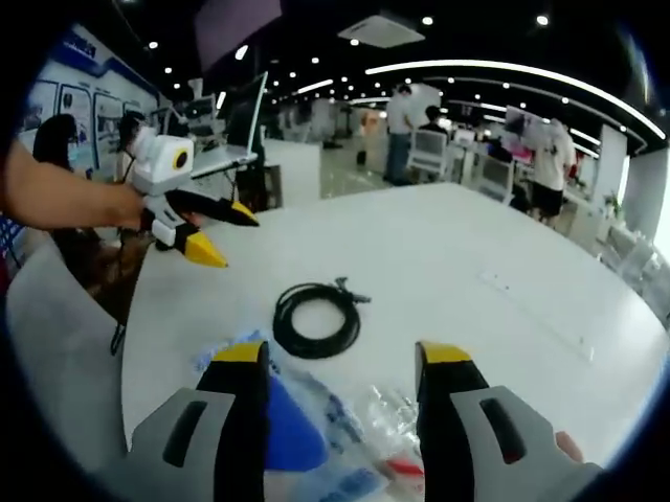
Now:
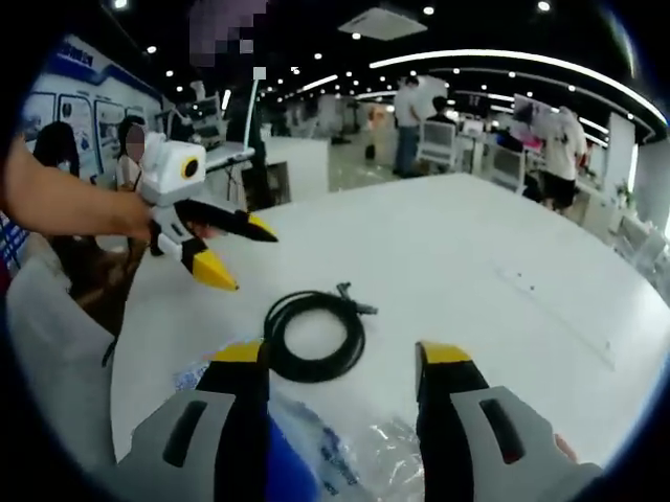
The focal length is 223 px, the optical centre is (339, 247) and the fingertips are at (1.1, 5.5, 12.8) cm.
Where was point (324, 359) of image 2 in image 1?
[325, 338]
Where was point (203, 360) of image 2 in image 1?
[216, 344]
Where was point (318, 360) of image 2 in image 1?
[321, 339]
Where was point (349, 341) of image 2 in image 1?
[346, 325]
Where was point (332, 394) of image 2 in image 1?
[334, 367]
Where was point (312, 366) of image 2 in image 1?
[315, 346]
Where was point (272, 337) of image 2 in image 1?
[281, 320]
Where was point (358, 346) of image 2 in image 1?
[354, 330]
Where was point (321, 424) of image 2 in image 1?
[327, 391]
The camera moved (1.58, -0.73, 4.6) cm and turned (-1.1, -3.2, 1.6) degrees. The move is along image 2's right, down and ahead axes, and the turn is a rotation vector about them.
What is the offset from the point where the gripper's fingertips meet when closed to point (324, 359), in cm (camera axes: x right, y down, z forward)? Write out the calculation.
Same point in image 1: (325, 338)
Lens distortion: too large to triangulate
Estimated depth: about 18.9 cm
Right of the camera: about -1.5 cm
Down from the camera: about 10.5 cm
From the fingertips = (right, down, depth) - fingertips = (-1.5, 10.5, 18.9) - (1.1, 5.5, 12.8) = (-2.6, 5.0, 6.1) cm
Between the fingers? no
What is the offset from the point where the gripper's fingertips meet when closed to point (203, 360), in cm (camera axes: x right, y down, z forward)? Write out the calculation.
Same point in image 1: (216, 344)
Lens distortion: too large to triangulate
Estimated depth: about 17.2 cm
Right of the camera: about -13.7 cm
Down from the camera: about 11.4 cm
From the fingertips = (right, down, depth) - fingertips = (-13.7, 11.4, 17.2) - (1.1, 5.5, 12.8) = (-14.8, 5.9, 4.4) cm
Between the fingers? no
